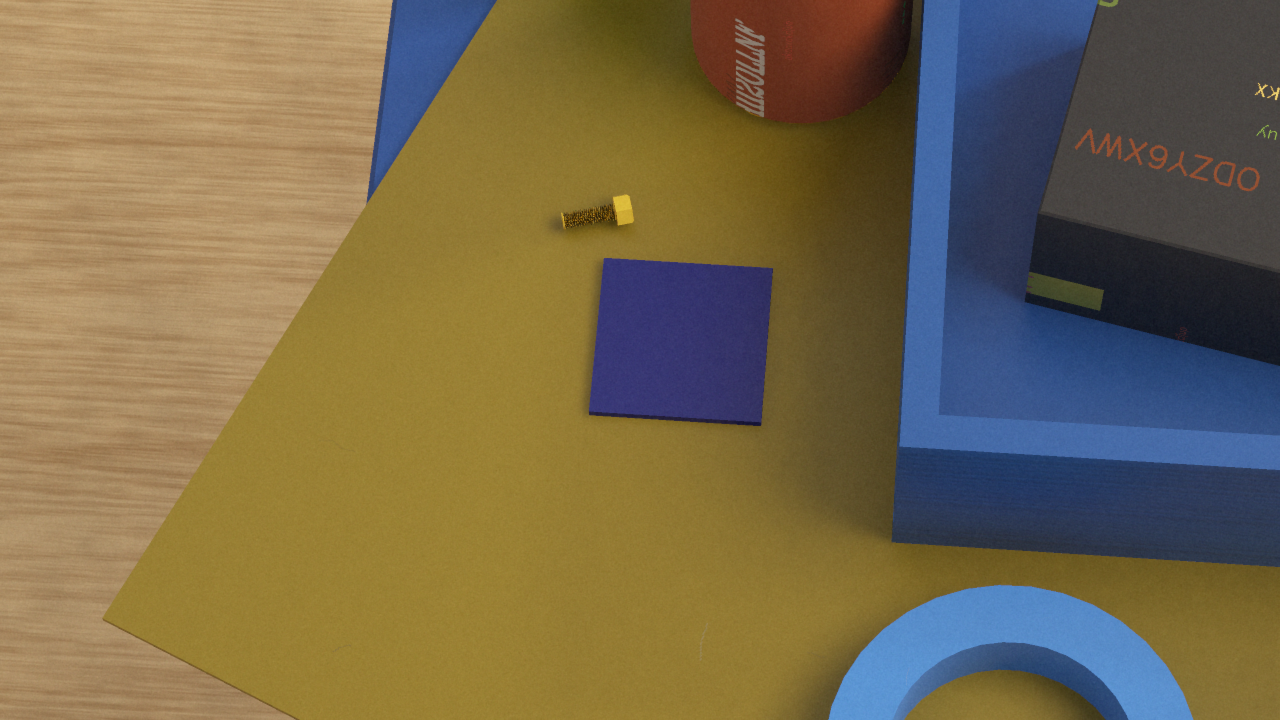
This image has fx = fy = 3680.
<question>How far away does point (1181,391) sit from the point where this was shot? Tell me briefly.</question>
<answer>Roughly 46.6 in.</answer>
<question>What's the distance to the tile @ (681,342) from the camera position? Tell me briefly.</question>
<answer>Roughly 47.1 in from the viewpoint.</answer>
<question>what depth is the bolt @ (607,211) at
Answer in a sentence.</question>
<answer>The camera is 47.8 in from the bolt @ (607,211).</answer>
<question>How far are the tile @ (681,342) and the bolt @ (607,211) from each other? Tell me briefly.</question>
<answer>2.1 in</answer>
<question>What's the straight distance from point (1219,492) over to point (1181,391)? Tell me briefly.</question>
<answer>Close to 3.1 in.</answer>
<question>How far is point (861,281) from where the picture was taken? Tell me briefly.</question>
<answer>Looks like 47.5 in.</answer>
<question>distance camera point (718,389)
Answer in a sentence.</question>
<answer>It's 46.8 in away.</answer>
